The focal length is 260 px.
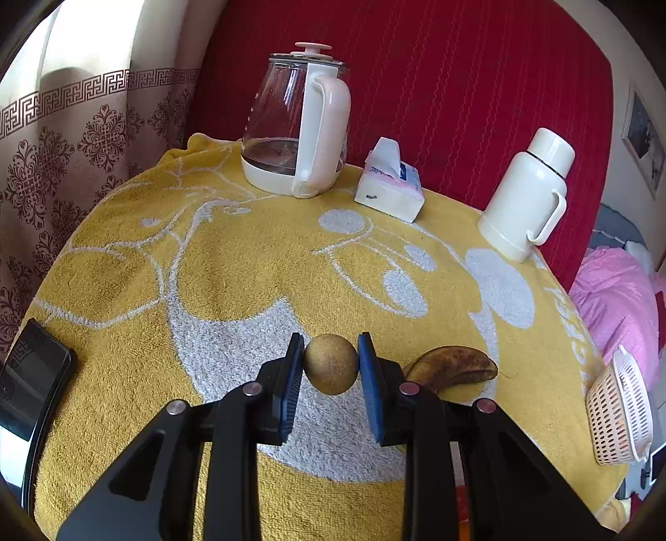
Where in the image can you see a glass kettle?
(296, 125)

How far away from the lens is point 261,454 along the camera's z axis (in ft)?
0.369

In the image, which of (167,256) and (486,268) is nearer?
(167,256)

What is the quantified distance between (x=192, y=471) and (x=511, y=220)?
0.484m

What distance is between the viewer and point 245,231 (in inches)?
9.35

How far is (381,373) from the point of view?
0.290 ft

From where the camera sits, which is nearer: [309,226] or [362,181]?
[309,226]

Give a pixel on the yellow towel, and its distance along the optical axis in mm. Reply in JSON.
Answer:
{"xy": [208, 258], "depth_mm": 199}

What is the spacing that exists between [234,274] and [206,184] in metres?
0.165

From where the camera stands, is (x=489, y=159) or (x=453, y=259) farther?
(x=489, y=159)

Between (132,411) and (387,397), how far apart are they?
5.62 inches

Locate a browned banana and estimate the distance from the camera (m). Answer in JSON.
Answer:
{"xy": [454, 366], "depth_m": 0.158}

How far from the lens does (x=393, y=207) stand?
337mm

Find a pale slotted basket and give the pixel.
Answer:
(620,412)

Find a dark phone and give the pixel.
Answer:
(29,375)

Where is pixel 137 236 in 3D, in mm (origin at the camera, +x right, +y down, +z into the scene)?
(-186, -37, 194)

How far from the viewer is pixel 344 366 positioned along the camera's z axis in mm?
112

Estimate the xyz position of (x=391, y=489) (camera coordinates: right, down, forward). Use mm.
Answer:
(36, 128, 109)

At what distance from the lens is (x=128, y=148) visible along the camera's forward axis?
42.0 cm

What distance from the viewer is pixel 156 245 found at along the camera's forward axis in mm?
194

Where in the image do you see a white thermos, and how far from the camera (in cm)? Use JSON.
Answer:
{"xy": [525, 196], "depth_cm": 31.6}

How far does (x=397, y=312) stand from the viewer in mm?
218

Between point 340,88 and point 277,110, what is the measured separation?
97 millimetres
